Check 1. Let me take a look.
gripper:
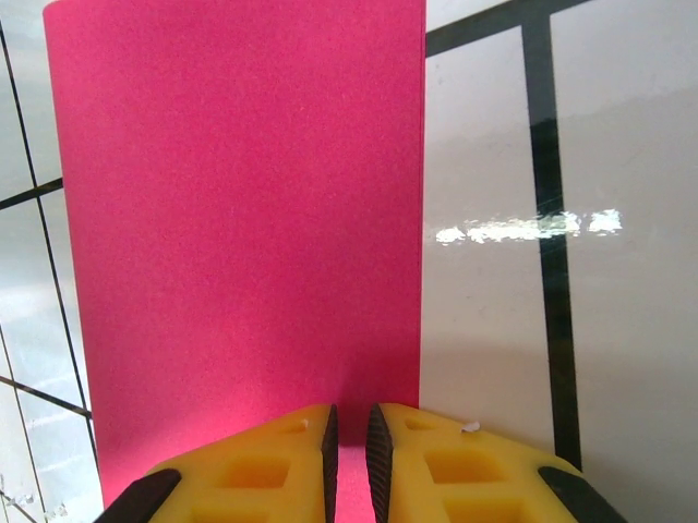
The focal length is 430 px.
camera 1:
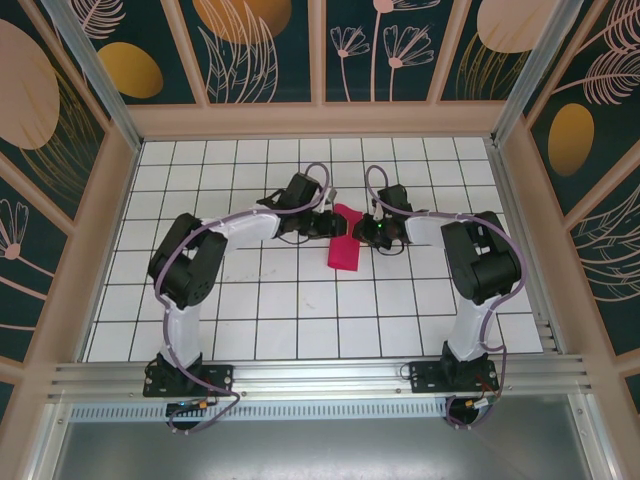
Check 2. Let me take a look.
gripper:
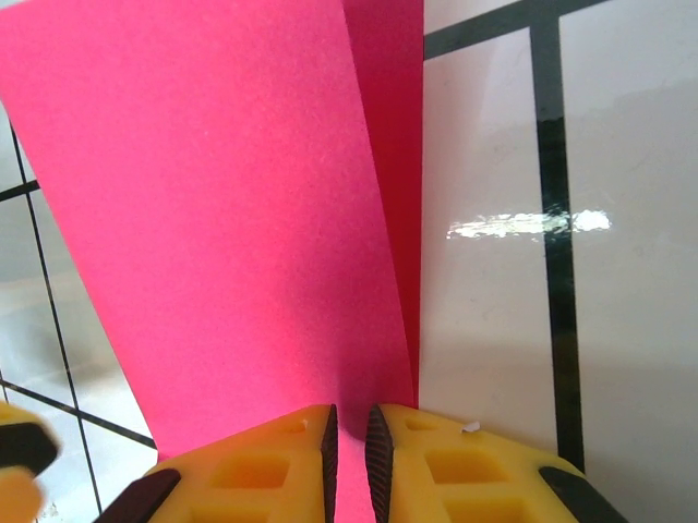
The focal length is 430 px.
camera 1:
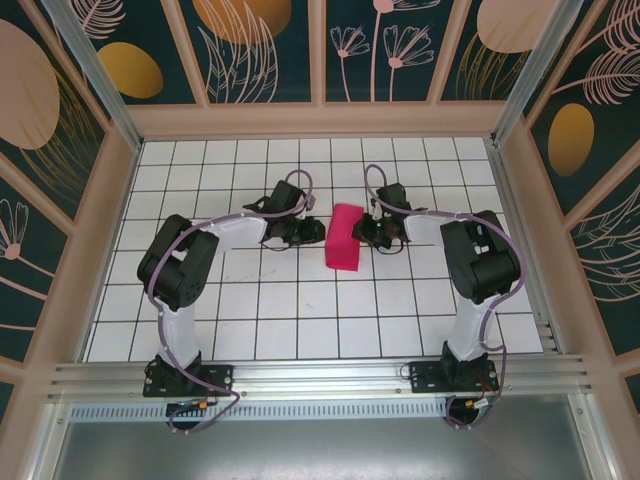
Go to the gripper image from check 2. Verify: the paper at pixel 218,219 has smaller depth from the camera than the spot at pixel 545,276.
no
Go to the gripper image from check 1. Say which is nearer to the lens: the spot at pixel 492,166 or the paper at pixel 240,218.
the spot at pixel 492,166
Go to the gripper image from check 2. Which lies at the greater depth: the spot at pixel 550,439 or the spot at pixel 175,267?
the spot at pixel 175,267
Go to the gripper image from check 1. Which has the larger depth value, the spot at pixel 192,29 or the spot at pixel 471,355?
the spot at pixel 192,29
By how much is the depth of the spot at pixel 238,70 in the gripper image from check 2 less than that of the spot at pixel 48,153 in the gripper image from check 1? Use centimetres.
9.3 cm
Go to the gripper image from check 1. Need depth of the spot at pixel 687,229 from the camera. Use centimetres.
5.6 cm
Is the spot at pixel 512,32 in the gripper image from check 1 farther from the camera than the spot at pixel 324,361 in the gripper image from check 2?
no
